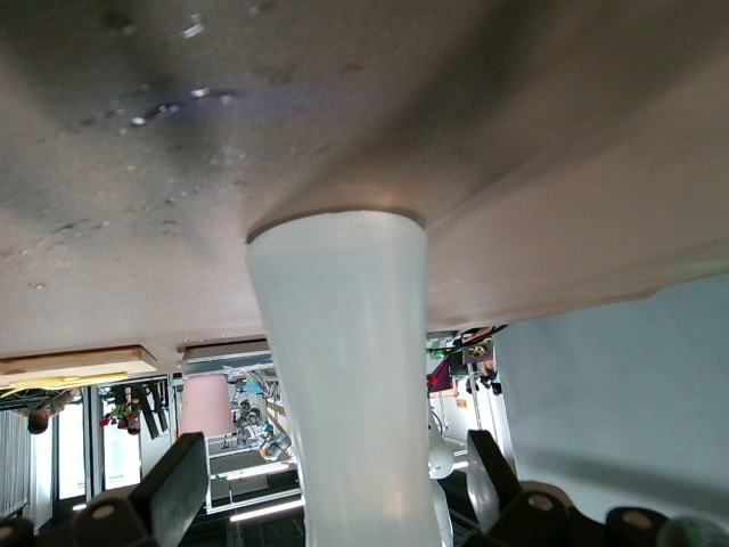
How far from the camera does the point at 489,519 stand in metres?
0.120

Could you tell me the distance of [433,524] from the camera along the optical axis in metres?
0.157

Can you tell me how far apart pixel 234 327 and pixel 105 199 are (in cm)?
34.0

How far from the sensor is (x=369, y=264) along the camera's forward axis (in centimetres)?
14.7

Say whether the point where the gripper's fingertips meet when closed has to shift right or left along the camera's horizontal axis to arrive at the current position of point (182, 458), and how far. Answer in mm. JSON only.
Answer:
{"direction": "left", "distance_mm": 44}

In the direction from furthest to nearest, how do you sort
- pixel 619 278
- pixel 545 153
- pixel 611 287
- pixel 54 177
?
pixel 611 287 → pixel 619 278 → pixel 545 153 → pixel 54 177

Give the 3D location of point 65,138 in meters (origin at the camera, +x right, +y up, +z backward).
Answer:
(-0.057, 0.026, -0.083)

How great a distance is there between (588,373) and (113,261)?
5.985ft

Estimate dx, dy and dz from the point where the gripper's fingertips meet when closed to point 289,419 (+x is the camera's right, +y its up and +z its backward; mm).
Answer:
(-18, 6, 0)

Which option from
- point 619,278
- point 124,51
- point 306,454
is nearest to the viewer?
point 124,51

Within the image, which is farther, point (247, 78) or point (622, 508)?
point (622, 508)

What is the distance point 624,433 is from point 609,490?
252 mm

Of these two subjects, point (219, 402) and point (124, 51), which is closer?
point (124, 51)

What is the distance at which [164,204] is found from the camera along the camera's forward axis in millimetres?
120

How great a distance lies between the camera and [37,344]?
362 mm

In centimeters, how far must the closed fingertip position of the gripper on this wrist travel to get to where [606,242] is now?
19.8

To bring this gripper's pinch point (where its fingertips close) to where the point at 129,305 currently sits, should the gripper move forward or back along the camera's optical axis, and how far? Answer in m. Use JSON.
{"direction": "forward", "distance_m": 0.093}

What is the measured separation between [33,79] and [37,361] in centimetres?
47.7

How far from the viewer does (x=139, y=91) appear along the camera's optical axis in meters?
0.073

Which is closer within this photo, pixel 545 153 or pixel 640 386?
pixel 545 153

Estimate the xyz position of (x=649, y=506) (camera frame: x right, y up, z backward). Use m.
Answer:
(0.955, -0.781, -1.475)

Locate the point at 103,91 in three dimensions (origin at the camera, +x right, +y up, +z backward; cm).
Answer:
(-4.3, 3.0, -7.1)

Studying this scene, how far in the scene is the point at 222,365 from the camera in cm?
59.2

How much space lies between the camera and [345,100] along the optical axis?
0.084 m

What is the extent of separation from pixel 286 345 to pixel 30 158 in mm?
91

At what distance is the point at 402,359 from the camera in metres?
0.152

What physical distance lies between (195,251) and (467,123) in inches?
4.46
